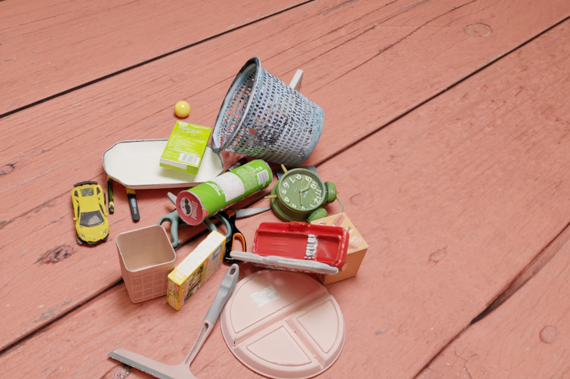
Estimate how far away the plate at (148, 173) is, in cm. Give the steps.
Opposite edges: (102, 167), (222, 160)
True span: about 26.5 cm
Apparent span = sqrt((222 - 102)^2 + (167 - 160)^2) = 120 px
Focal length: about 550 px
Distance from the camera = focal length * true span / apparent span = 550 * 26.5 / 120 = 121.5 cm
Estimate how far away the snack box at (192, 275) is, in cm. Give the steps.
Opposite edges: (225, 237), (167, 299)
True span: about 15.7 cm
Apparent span = sqrt((225 - 167)^2 + (299 - 237)^2) = 85 px
Distance from the camera = focal length * true span / apparent span = 550 * 15.7 / 85 = 101.6 cm
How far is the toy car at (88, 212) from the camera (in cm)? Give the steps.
Opposite edges: (86, 181), (94, 245)
True span: about 13.1 cm
Apparent span = sqrt((94 - 86)^2 + (245 - 181)^2) = 64 px
Distance from the camera = focal length * true span / apparent span = 550 * 13.1 / 64 = 112.6 cm
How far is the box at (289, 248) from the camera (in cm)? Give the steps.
Opposite edges: (230, 251), (342, 265)
True span: about 20.7 cm
Apparent span = sqrt((342 - 230)^2 + (265 - 251)^2) = 113 px
Distance from the camera = focal length * true span / apparent span = 550 * 20.7 / 113 = 100.8 cm
